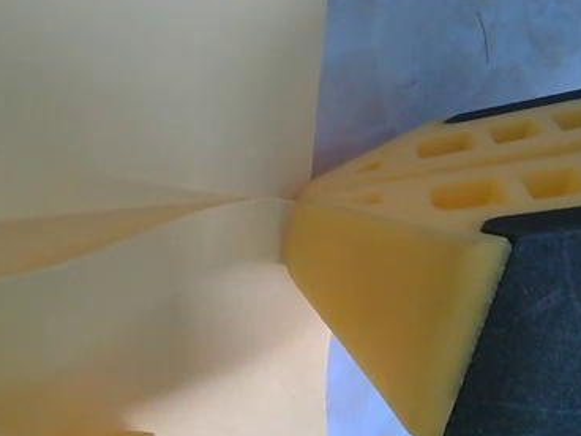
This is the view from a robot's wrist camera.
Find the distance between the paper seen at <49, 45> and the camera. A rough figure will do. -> Somewhere near 0.08 m.
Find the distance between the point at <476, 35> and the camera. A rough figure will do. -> Somewhere near 0.15 m.
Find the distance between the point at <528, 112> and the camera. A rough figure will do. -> Somewhere near 0.11 m.
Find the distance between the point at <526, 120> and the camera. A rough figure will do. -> Somewhere near 0.10 m.
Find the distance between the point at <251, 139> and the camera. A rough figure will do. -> Somewhere near 0.11 m.
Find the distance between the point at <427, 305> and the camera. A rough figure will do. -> Somewhere near 0.08 m.
